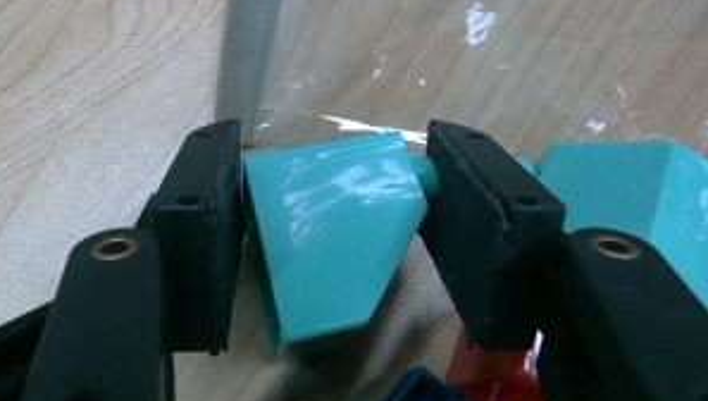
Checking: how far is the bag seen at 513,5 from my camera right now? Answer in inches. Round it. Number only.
6
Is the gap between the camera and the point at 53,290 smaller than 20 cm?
Yes.
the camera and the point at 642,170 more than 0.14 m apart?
No.
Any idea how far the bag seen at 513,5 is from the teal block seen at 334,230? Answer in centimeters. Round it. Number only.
11
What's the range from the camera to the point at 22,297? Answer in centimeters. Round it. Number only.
10
